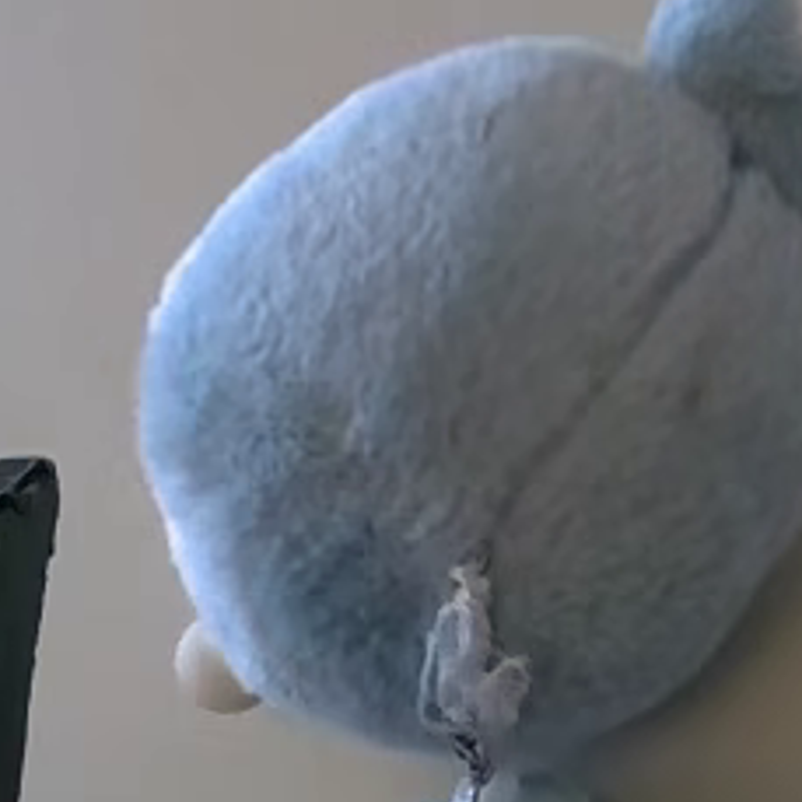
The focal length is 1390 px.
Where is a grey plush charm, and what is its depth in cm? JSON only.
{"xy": [492, 372], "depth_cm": 14.5}
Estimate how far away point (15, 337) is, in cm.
25.2
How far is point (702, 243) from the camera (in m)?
0.150
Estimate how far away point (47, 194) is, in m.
0.269
